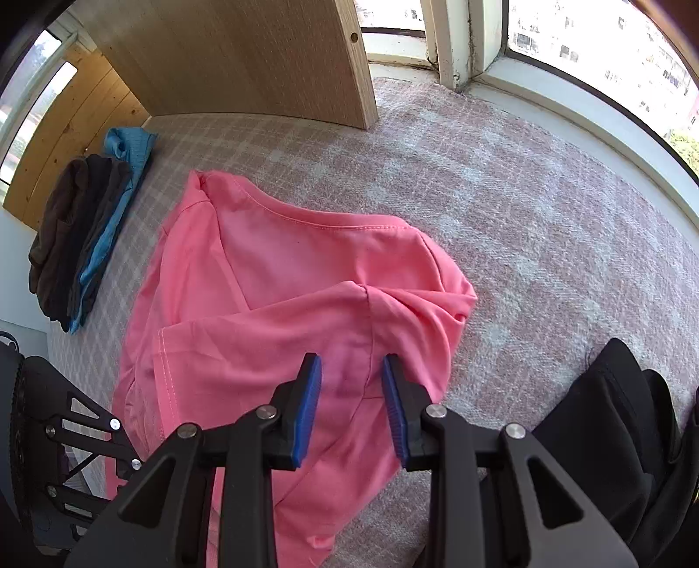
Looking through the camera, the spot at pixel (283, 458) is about 63 millimetres away.
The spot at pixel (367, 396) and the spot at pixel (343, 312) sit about 40 millimetres from each other.
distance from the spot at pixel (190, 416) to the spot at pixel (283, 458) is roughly 111 millimetres
